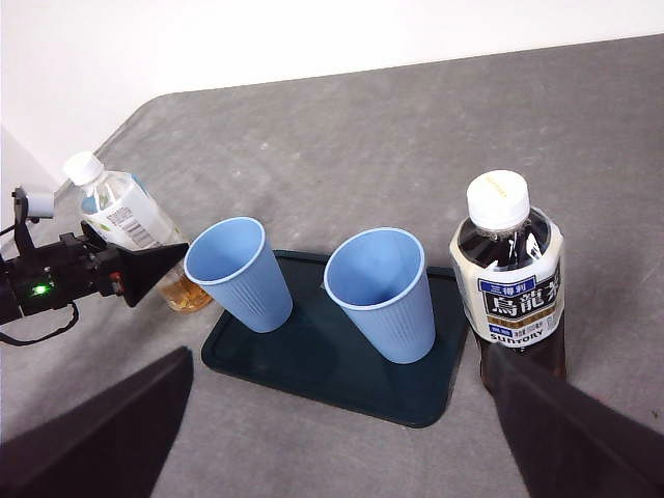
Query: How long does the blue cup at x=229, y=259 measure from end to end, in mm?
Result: 119 millimeters.
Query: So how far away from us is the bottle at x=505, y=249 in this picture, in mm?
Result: 251 millimeters.
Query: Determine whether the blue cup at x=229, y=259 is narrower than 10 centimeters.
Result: Yes.
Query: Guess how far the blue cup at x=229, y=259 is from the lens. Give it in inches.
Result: 19 inches.
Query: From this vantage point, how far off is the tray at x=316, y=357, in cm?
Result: 45 centimeters.
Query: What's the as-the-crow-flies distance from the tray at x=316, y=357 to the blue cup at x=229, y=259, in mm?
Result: 133 millimeters.
